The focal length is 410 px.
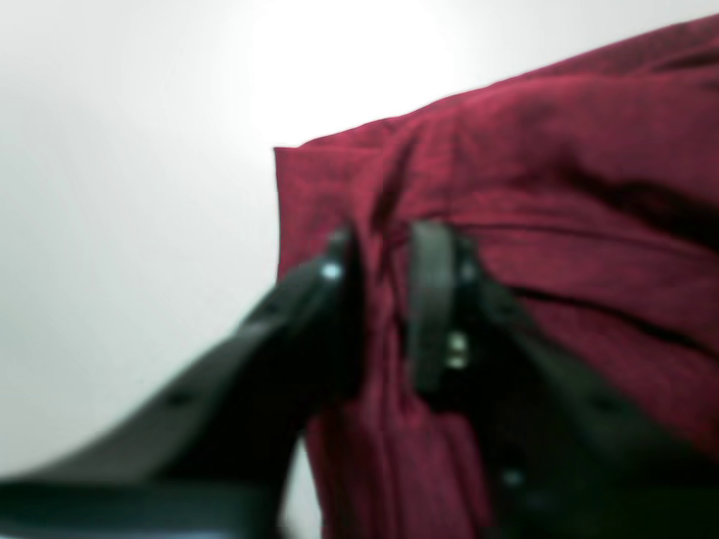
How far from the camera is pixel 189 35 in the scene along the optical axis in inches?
6.21

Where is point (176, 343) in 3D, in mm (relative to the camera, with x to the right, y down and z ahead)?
(-65, 27, 151)

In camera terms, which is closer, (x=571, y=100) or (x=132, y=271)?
(x=571, y=100)

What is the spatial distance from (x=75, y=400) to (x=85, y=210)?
7.2cm

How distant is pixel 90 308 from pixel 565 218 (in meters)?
0.169

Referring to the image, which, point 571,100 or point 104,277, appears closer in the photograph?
point 571,100

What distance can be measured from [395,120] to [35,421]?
6.91 inches

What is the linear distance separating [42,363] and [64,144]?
0.086 m

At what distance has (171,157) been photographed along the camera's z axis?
156 mm

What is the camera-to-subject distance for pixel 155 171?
0.157 meters

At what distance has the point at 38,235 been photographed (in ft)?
0.551

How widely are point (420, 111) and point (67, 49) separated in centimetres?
14.6

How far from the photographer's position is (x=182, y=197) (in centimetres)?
15.4

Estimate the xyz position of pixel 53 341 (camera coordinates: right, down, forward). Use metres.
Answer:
(-0.116, 0.028, 0.164)

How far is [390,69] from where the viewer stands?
13.9 centimetres

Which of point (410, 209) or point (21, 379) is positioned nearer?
point (410, 209)

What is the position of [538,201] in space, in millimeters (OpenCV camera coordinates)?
(53, -20, 115)

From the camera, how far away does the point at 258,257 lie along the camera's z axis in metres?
0.146

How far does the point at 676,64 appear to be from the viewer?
0.348ft

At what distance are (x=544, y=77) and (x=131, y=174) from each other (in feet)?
0.483

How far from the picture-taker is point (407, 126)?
0.122 metres
